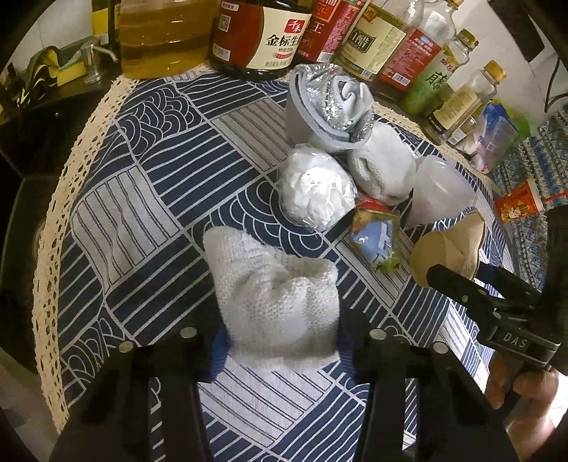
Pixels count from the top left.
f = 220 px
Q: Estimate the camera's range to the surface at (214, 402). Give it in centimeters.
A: About 10.5 centimeters
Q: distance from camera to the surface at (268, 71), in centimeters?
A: About 19.2 centimeters
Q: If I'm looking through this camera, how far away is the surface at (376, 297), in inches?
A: About 6.4 inches
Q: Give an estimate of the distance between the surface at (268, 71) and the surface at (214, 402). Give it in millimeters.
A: About 301 millimeters
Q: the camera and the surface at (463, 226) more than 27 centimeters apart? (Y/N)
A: N
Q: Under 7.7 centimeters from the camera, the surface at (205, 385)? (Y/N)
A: N
